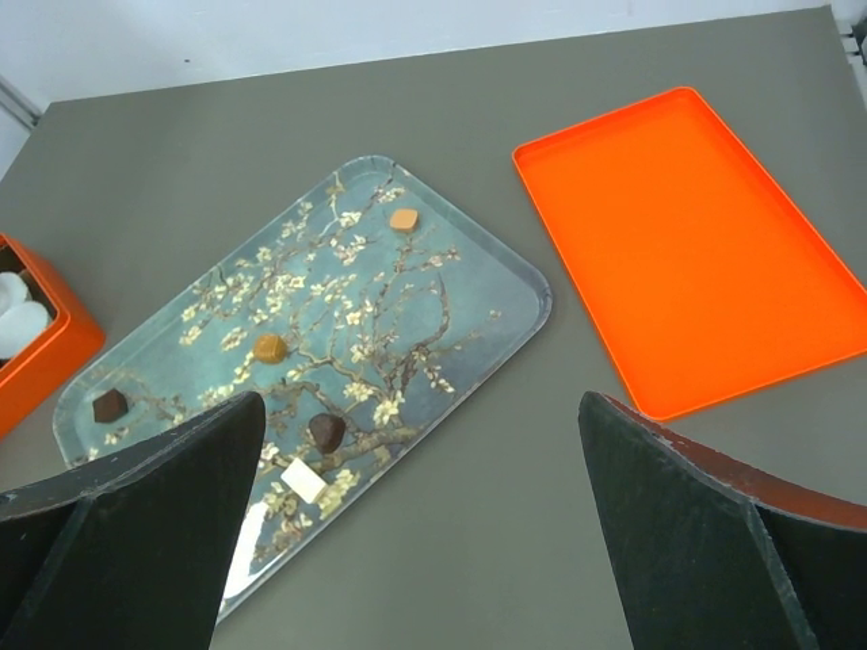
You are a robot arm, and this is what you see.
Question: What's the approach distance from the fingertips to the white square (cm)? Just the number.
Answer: 10.9

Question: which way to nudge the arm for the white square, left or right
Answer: left

